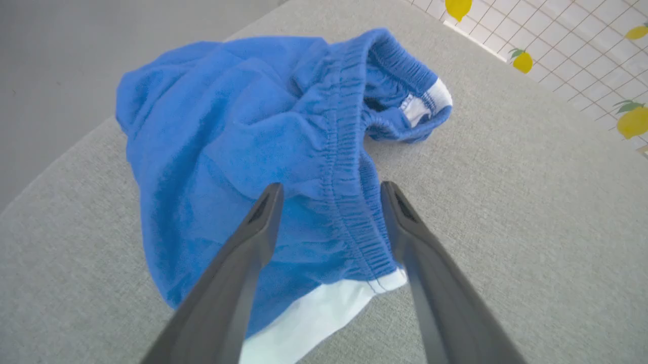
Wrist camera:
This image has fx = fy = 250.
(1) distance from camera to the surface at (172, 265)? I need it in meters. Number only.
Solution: 0.135
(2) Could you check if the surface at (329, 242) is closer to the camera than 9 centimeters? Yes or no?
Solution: no
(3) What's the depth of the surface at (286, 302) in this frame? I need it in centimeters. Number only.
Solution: 13.4
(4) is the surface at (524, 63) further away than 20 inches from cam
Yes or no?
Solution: yes
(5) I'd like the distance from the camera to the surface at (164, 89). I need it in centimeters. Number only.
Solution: 15.5
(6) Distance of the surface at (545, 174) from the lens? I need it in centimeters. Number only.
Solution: 21.5
